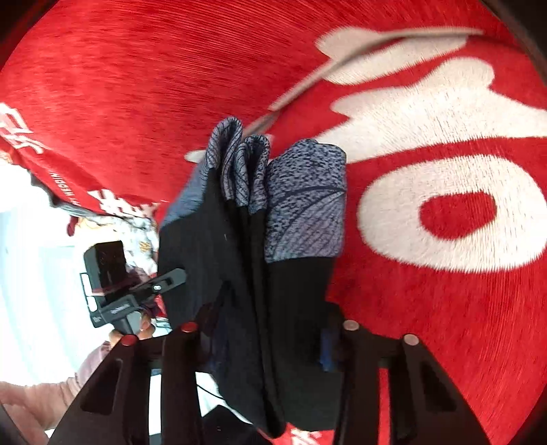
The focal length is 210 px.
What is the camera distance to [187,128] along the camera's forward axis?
181 mm

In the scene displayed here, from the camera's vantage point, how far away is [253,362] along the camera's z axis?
103 mm

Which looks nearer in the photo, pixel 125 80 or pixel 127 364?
pixel 127 364

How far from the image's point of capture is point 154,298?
0.22 m

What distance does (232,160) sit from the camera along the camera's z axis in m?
0.12

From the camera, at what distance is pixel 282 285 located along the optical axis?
4.07 inches

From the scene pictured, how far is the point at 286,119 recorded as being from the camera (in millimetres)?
178

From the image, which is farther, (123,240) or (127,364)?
(123,240)

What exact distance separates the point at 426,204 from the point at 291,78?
13.2cm

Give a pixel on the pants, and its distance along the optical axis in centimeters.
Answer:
[260,274], 10.7 centimeters

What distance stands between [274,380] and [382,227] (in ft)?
0.35

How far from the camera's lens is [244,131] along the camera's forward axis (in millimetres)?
208

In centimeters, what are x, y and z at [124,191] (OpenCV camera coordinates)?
(-32.7, -9.5, 38.7)

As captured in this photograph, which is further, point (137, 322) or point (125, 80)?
point (137, 322)

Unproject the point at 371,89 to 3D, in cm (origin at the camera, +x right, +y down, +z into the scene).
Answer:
(7.2, -10.1, 10.9)

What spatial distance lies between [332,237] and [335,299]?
56mm

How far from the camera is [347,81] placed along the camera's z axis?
12.3 cm

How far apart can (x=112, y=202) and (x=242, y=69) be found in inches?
26.27
